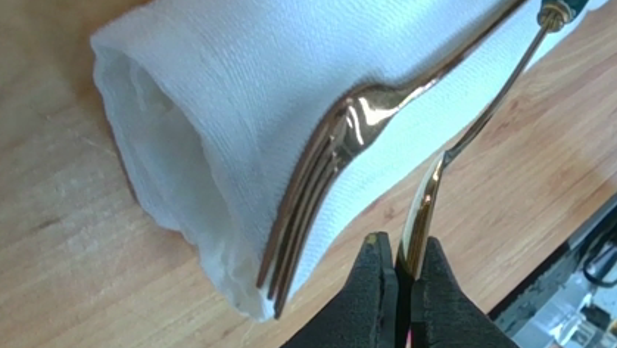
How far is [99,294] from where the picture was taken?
0.16 meters

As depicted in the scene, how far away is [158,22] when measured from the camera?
0.11 metres

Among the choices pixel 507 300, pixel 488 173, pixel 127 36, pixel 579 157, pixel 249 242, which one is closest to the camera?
pixel 127 36

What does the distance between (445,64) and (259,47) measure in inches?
2.59

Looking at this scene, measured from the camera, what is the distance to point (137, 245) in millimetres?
154

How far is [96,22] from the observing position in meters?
0.11

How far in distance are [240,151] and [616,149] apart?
0.48 metres

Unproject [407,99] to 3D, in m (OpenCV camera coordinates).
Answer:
(0.025, -0.019, 0.158)

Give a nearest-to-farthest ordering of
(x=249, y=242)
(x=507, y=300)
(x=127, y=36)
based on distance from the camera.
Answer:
1. (x=127, y=36)
2. (x=249, y=242)
3. (x=507, y=300)

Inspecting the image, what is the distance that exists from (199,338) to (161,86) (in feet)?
0.38

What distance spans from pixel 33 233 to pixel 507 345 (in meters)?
0.09

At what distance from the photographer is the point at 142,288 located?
16.6cm

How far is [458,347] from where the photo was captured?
8.2cm

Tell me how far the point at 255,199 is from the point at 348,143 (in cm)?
2.7

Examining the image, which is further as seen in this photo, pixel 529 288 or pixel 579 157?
pixel 529 288

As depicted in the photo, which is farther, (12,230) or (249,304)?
(249,304)

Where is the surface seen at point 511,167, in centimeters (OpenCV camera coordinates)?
(10.8, -0.4, 32.5)

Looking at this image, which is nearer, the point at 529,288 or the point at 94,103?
the point at 94,103

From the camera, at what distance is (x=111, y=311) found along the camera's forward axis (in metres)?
0.16

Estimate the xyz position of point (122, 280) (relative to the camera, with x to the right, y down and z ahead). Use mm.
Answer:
(-43, 25, 158)

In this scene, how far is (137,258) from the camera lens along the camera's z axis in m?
0.16

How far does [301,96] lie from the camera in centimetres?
12.7

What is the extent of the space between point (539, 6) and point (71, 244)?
0.14 metres
